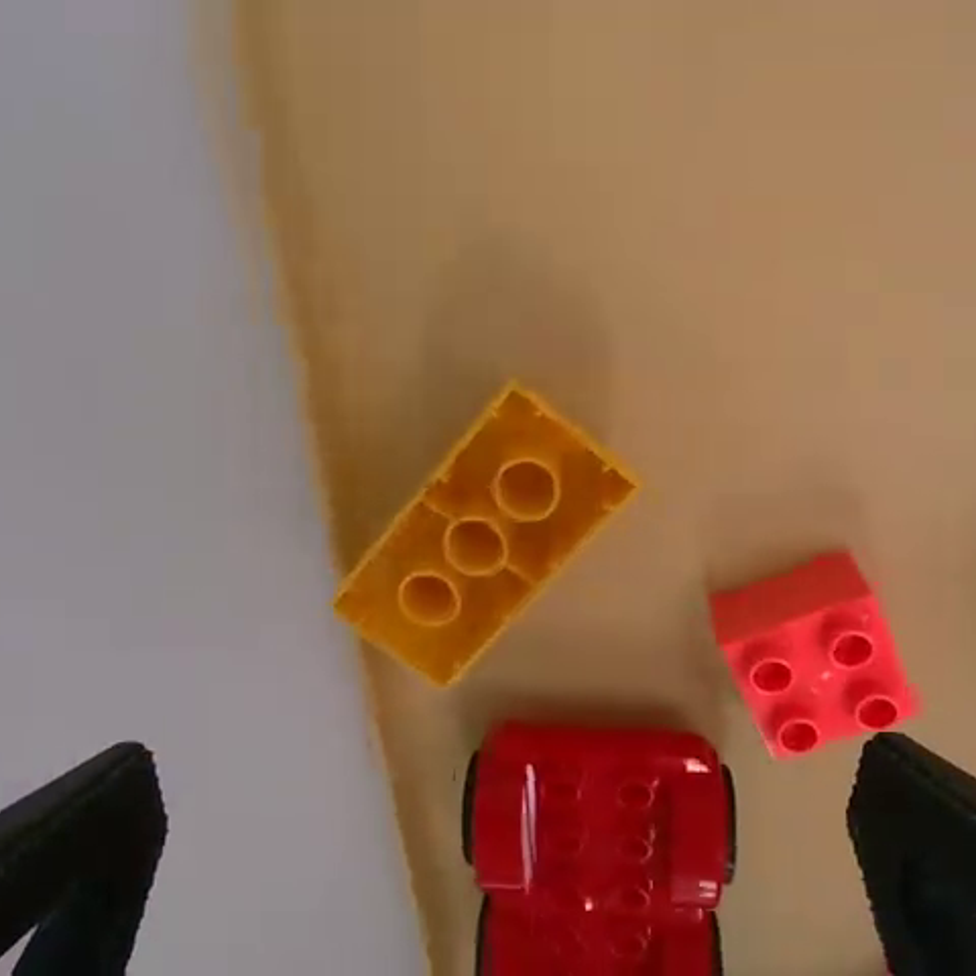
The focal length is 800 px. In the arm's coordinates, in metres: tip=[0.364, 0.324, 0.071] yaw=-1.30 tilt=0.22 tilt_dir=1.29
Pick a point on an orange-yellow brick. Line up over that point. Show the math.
Orange-yellow brick: at (486, 535)
Spot straight below the gripper: (574, 553)
Offset right in the picture ≈ -0.018 m
Offset up in the picture ≈ 0.002 m
Picture right, in the arm's axes = (cos(yaw), sin(yaw)) = (cos(-1.30), sin(-1.30)) = (0.267, -0.964)
Picture up, in the arm's axes = (-sin(yaw), cos(yaw)) = (0.964, 0.267)
Move = offset right × picture right + offset up × picture up = -0.018 × (0.267, -0.964) + 0.002 × (0.964, 0.267) = (-0.003, 0.018) m
Goal = tip + move = (0.364, 0.324) + (-0.003, 0.018) = (0.361, 0.342) m
Length of the move = √((-0.003)² + 0.018²) = 0.018 m
Lined up already (within 0.02 m)? 0.018 < 0.02, so yes
